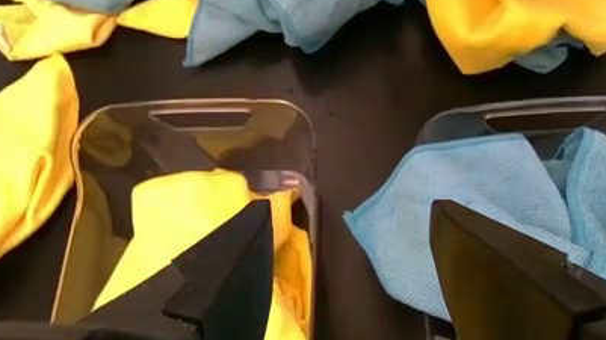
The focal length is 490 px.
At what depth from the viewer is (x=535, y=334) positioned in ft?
0.223

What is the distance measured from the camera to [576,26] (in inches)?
14.11

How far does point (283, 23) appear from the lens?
1.340ft

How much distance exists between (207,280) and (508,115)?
27.7 centimetres

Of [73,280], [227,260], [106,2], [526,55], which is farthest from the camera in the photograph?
[106,2]

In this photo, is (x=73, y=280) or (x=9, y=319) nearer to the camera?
(x=73, y=280)

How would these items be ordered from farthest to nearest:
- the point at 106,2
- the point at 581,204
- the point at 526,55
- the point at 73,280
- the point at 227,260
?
the point at 106,2 > the point at 526,55 > the point at 73,280 > the point at 581,204 > the point at 227,260

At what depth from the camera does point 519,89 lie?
41.1 centimetres

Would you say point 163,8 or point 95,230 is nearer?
point 95,230

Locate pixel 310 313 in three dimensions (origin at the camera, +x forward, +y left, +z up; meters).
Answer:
(0.325, -0.005, -0.094)

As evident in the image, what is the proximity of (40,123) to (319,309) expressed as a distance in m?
0.298

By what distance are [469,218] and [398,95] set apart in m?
0.345

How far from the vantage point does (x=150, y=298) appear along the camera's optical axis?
0.215 feet

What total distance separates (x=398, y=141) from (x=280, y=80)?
123 millimetres

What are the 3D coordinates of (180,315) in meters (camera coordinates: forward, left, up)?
(0.062, 0.015, -0.018)

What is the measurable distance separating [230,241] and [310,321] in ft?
0.837

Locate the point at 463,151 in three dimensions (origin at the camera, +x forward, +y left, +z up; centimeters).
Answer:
(28.8, -9.5, 1.1)

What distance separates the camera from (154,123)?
1.152ft

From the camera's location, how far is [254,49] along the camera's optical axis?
0.466m

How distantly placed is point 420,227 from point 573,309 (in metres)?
0.218

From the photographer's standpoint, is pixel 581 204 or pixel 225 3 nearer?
pixel 581 204

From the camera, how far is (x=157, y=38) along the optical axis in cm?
48.7

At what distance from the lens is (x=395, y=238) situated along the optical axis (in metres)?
0.288
